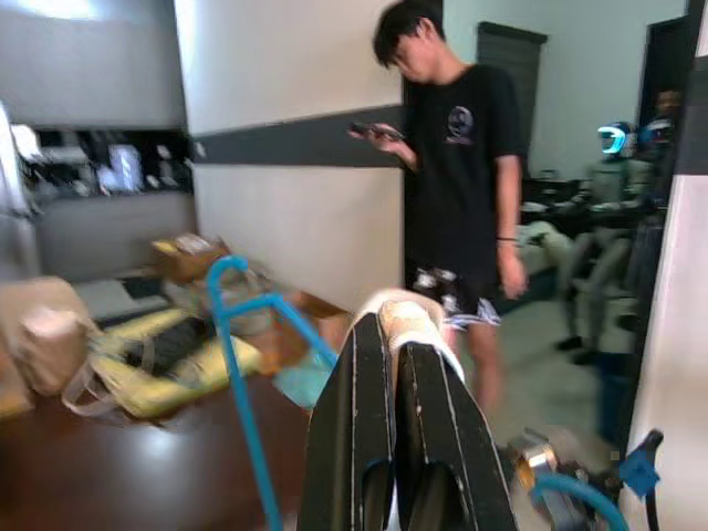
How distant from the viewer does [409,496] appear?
7.0 cm

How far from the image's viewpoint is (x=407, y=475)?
0.072 meters

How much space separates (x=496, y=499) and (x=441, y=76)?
133.6cm

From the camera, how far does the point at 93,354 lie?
37.00 inches

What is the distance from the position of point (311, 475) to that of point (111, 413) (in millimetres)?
911

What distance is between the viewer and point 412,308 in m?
0.106

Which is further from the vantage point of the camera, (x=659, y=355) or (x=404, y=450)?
(x=659, y=355)

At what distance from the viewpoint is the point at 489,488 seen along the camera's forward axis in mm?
64

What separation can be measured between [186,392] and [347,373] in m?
0.879

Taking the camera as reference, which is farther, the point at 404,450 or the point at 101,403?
the point at 101,403

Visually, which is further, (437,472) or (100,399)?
(100,399)

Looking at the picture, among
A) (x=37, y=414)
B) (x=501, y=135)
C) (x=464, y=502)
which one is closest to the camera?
(x=464, y=502)

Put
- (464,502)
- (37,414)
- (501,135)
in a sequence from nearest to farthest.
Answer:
(464,502) < (37,414) < (501,135)

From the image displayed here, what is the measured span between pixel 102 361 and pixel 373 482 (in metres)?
1.027

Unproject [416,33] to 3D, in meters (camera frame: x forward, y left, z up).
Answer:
(1.210, -0.166, 0.615)

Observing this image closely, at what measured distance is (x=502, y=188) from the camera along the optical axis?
4.008 ft

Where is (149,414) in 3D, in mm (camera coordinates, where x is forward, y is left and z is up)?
(828, 379, -282)

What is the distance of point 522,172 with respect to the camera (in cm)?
121.9

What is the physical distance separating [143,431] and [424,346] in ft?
2.847

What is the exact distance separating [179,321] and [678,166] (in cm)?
119.2

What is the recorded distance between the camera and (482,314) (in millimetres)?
1342

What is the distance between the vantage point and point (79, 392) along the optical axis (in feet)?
2.888

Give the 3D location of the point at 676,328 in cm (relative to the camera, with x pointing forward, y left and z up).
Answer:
(106.0, -76.6, -15.8)
